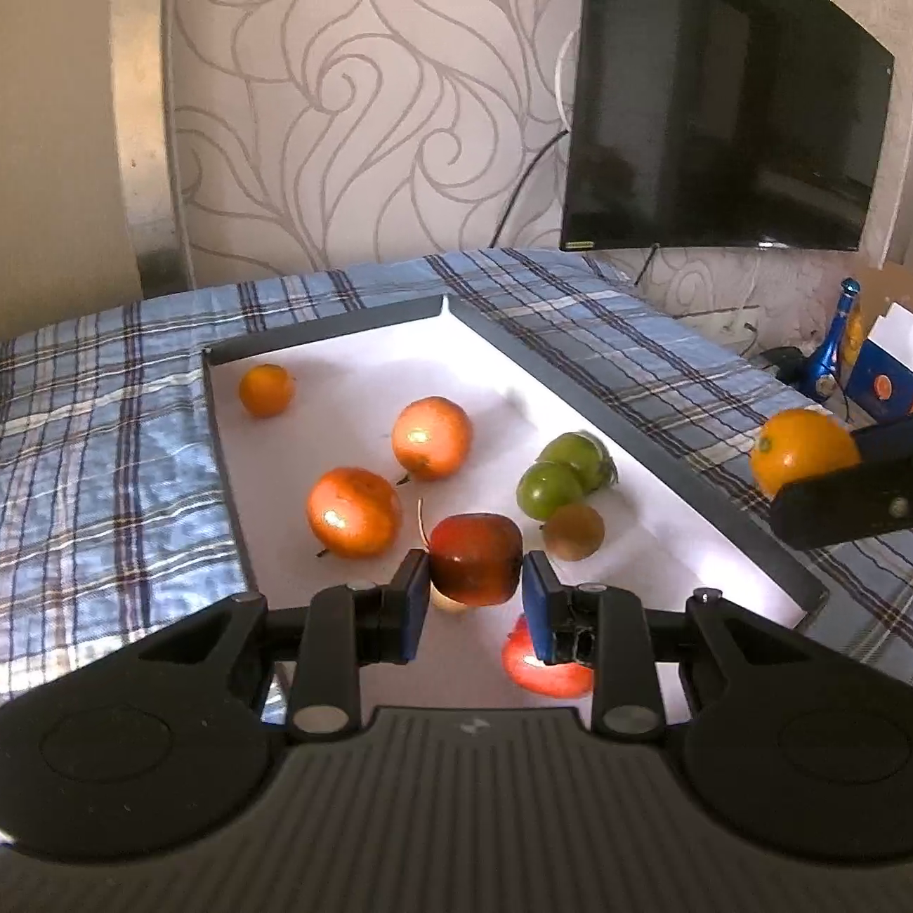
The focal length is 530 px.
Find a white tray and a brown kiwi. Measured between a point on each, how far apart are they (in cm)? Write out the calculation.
White tray: pixel (352, 331), depth ≈ 34.2 cm
Brown kiwi: pixel (574, 532), depth ≈ 21.2 cm
Difference across the image ≈ 16.6 cm
Depth difference = 34.2 - 21.2 = 13.0 cm
Total distance = √(difference across the image² + depth difference²) = √(16.6² + 13.0²) = 21.1 cm
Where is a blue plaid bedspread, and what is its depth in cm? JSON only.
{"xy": [57, 436], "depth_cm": 28.2}
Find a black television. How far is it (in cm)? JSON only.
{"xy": [725, 127], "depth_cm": 62.9}
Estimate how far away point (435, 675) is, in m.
0.176
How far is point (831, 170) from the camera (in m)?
0.790
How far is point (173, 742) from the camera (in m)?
0.049
